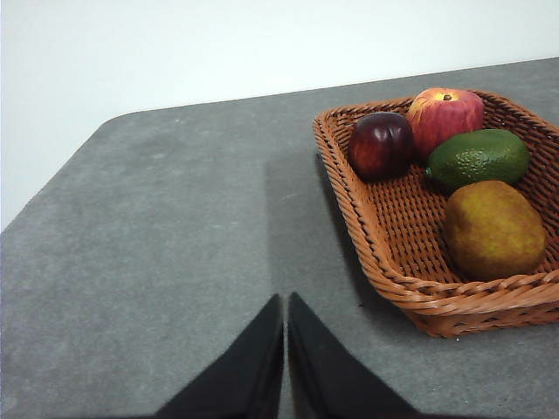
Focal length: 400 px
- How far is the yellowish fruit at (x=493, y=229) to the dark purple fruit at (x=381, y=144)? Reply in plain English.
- Roughly 5.5 inches.
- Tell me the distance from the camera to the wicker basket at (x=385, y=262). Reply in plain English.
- 8.4 inches, roughly.
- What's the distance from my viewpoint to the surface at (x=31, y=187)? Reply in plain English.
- I'd say 29.9 inches.
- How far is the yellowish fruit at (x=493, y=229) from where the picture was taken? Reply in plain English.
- About 9.5 inches.
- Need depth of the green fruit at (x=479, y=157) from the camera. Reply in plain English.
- Looks like 12.6 inches.
